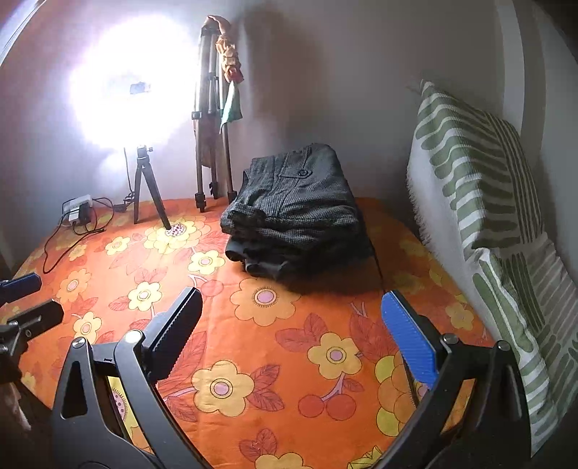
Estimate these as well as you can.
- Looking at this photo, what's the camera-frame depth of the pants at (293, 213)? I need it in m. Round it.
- 0.34m
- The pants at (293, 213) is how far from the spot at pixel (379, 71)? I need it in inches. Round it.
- 20in
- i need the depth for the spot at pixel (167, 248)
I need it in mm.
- 416mm
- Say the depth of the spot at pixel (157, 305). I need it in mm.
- 292mm
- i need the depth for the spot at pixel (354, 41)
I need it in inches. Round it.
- 17in
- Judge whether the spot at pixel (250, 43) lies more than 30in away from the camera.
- no
